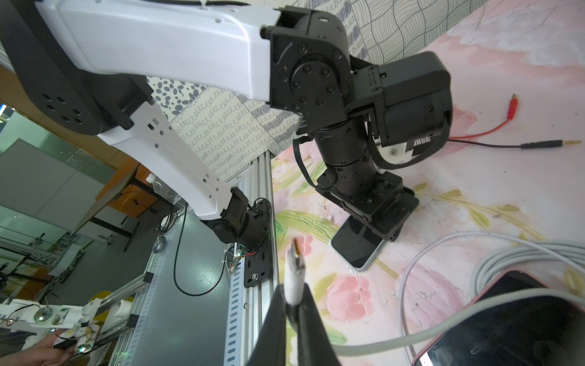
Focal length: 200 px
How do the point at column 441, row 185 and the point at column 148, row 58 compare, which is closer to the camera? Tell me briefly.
Closer: the point at column 148, row 58
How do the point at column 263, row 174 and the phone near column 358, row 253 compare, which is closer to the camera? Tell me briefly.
Closer: the phone near column 358, row 253
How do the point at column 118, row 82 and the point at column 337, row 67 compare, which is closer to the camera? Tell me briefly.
Closer: the point at column 337, row 67
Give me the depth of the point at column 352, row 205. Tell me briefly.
About 0.261 m from the camera.
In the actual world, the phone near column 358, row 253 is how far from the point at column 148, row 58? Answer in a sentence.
I get 0.340 m.
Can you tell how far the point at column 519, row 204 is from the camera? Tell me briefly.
0.250 m.
